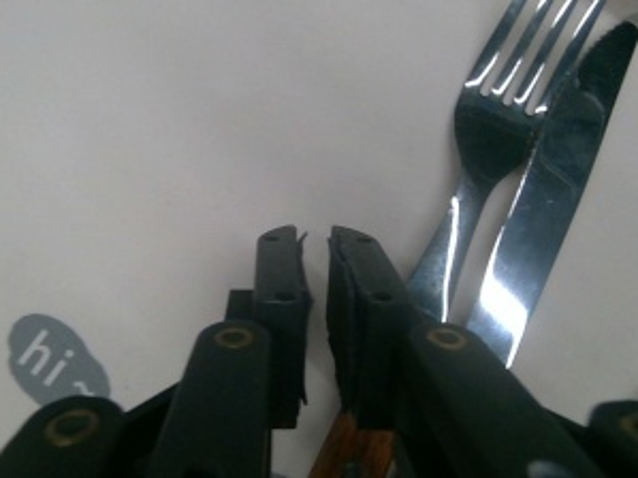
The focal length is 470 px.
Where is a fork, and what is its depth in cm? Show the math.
Pixel: (498, 120)
Endpoints: (456, 128), (524, 163)
Size in the image = sqrt((524 - 456)**2 + (163 - 128)**2) = 76 px
Real size ~ 1.9 cm
Depth = focal length * real size / size in the image = 470 * 1.9 / 76 = 11.8 cm
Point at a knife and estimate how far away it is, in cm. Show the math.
Pixel: (555, 178)
Endpoints: (522, 175), (580, 198)
Size in the image = sqrt((580 - 522)**2 + (198 - 175)**2) = 62 px
Real size ~ 1.5 cm
Depth = focal length * real size / size in the image = 470 * 1.5 / 62 = 11.4 cm
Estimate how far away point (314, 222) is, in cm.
12.1
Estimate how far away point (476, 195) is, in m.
0.12
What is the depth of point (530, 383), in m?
0.11
